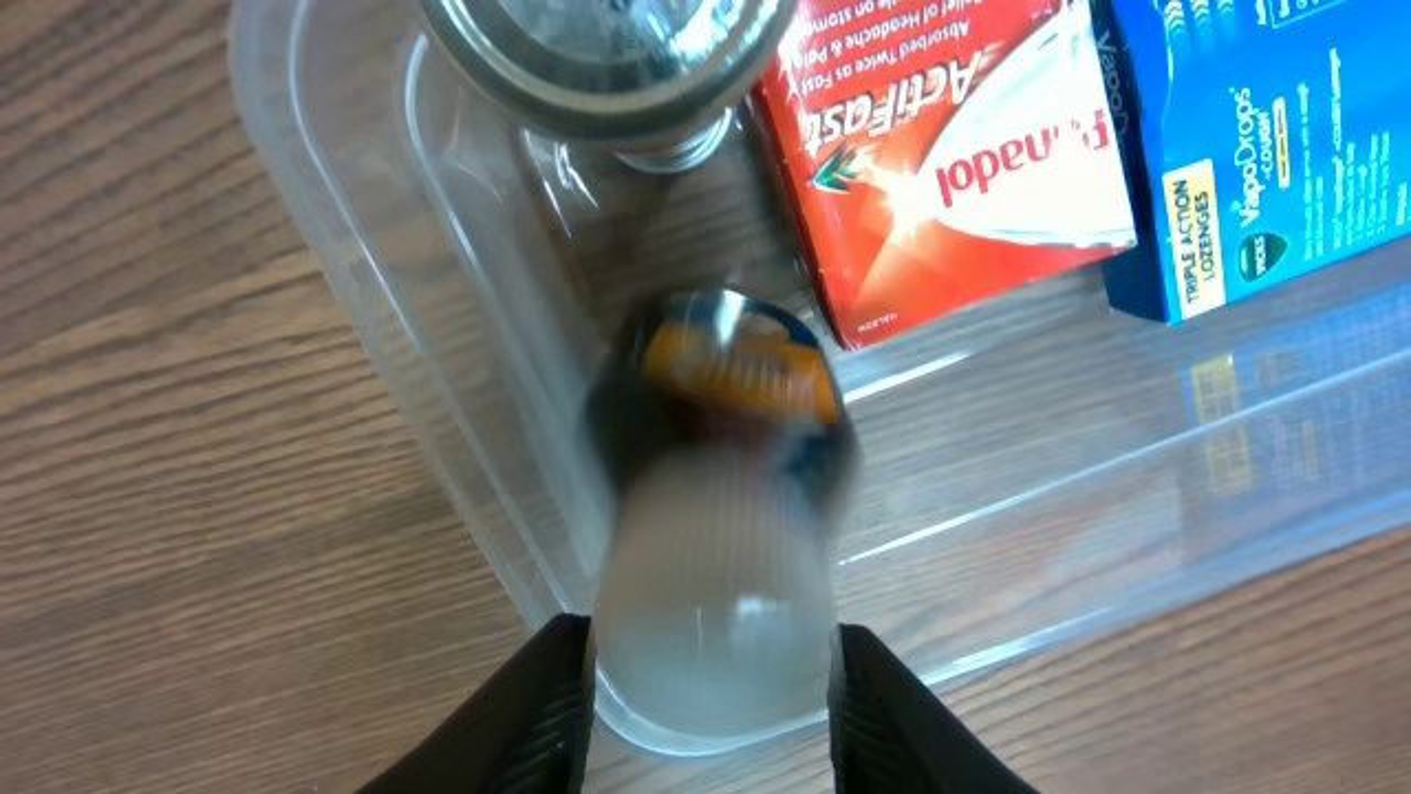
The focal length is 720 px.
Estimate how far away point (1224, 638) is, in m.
0.243
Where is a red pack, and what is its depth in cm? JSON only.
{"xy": [933, 98], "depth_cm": 14.8}
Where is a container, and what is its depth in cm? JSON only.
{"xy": [1118, 462], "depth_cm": 21.8}
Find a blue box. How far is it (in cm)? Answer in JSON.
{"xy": [1257, 84], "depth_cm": 14.7}
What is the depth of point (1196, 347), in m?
0.206
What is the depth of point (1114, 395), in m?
0.210
